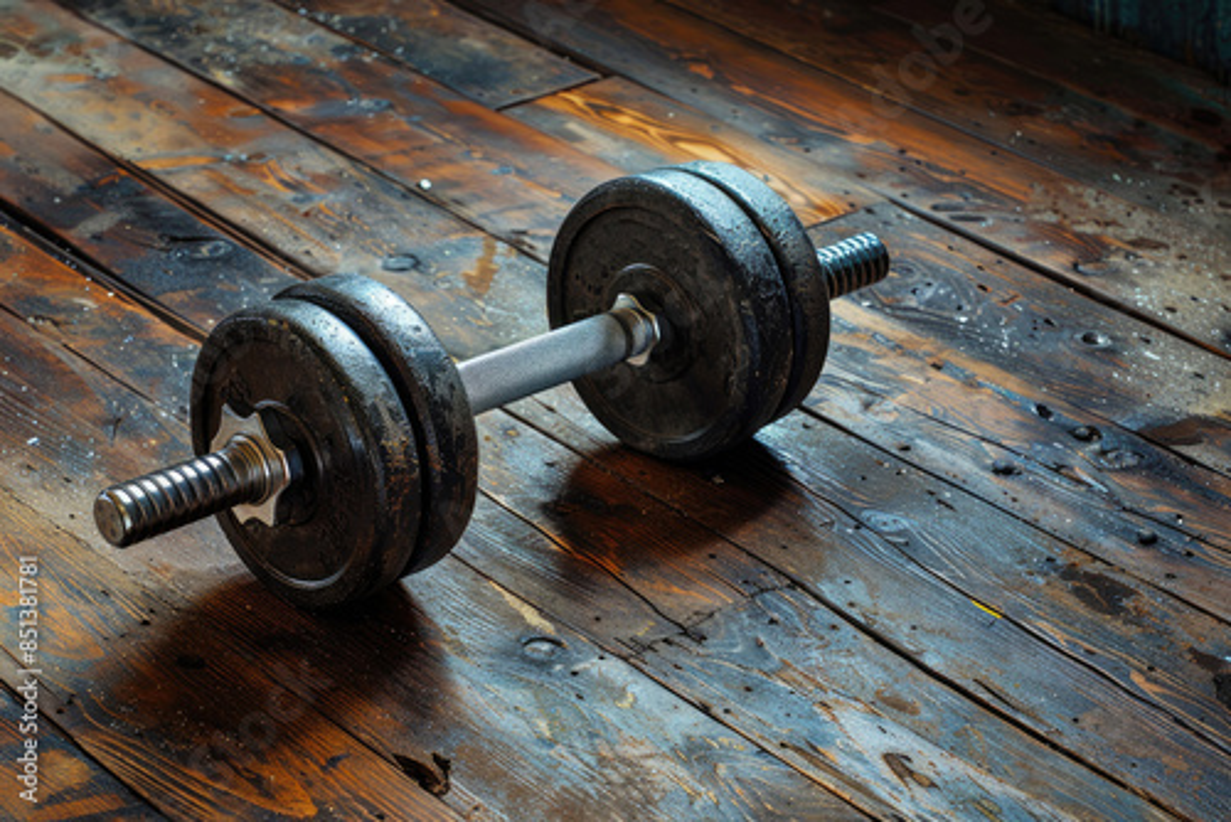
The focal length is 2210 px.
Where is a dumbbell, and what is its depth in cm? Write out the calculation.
Location: (404, 414)
Edges: (102, 525), (877, 244)
Apparent size = sqrt((877 - 102)**2 + (525 - 244)**2) = 824 px
Real size ~ 37.8 cm
Distance = focal length * real size / apparent size = 2210 * 37.8 / 824 = 101.4 cm
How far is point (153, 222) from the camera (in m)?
1.352
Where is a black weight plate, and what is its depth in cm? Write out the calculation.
Location: (328, 449)
Edges: (267, 303), (363, 596)
Apparent size = sqrt((363 - 267)**2 + (596 - 303)**2) = 308 px
Real size ~ 13.5 cm
Distance = focal length * real size / apparent size = 2210 * 13.5 / 308 = 96.9 cm
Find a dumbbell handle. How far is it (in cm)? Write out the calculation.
Location: (478, 382)
Edges: (102, 522), (877, 249)
Apparent size = sqrt((877 - 102)**2 + (522 - 249)**2) = 822 px
Real size ~ 38.8 cm
Distance = focal length * real size / apparent size = 2210 * 38.8 / 822 = 104.3 cm
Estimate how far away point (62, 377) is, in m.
1.182
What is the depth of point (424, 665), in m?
1.003
